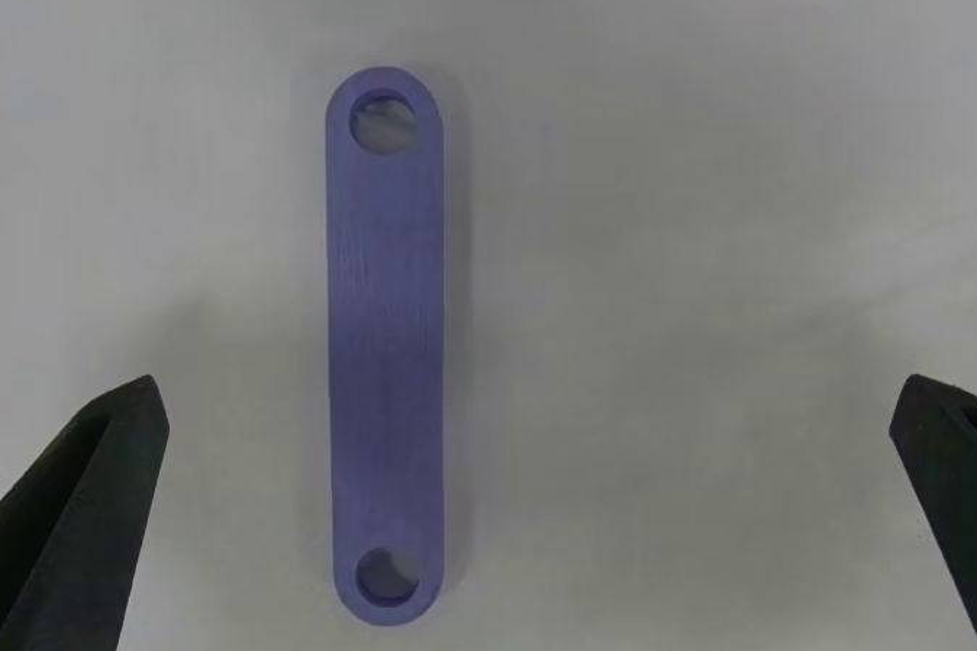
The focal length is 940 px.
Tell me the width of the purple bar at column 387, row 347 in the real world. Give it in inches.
0.7 in
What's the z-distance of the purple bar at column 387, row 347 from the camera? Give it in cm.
14.8 cm
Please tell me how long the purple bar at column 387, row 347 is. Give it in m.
0.088 m
